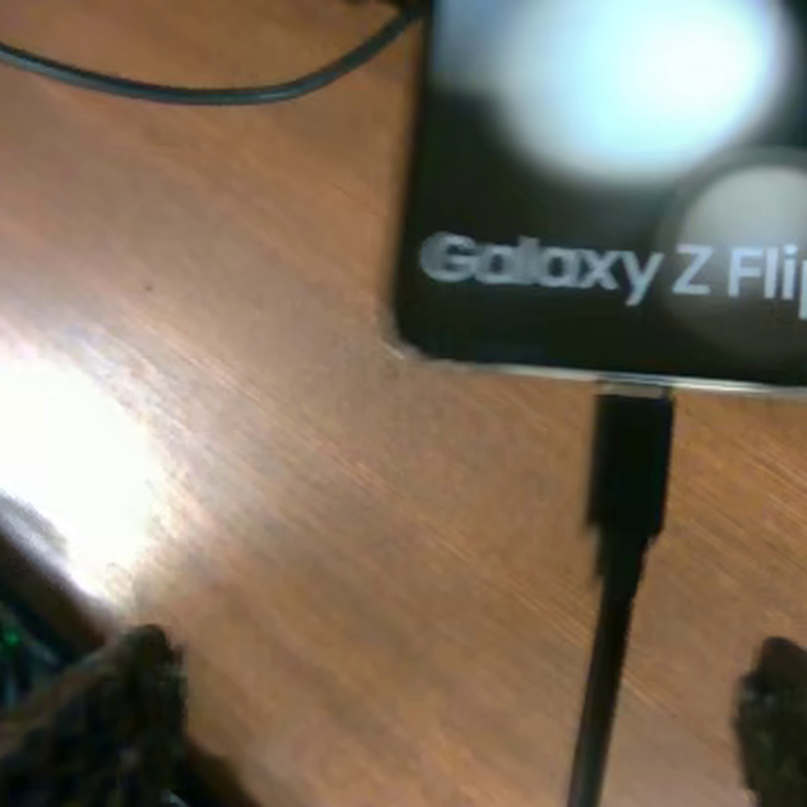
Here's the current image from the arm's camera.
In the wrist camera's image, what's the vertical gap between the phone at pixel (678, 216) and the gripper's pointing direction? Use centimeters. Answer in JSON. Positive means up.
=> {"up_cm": 5.4}
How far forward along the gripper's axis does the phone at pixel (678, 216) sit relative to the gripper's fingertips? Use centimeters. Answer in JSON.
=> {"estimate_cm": 2.5}
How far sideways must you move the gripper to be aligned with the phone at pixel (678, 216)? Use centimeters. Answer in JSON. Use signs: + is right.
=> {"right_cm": 2.7}
